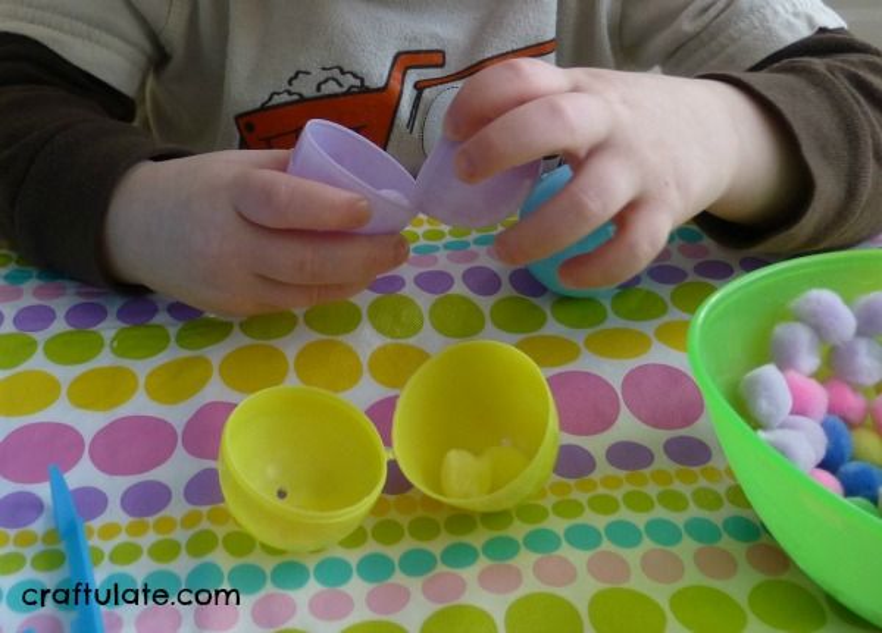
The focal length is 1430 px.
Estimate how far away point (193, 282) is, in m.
0.376
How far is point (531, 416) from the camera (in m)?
0.341
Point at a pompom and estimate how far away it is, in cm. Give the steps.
Pixel: (766, 395)
Endpoints: (757, 367), (775, 425)
Size in pixels = √((775 − 757)² + (425 − 367)²) = 61 px
Real size ≈ 1.4 cm
Depth = focal length × real size ÷ size in pixels = 1430 × 1.4 ÷ 61 = 32.8 cm
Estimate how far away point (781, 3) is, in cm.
44.7
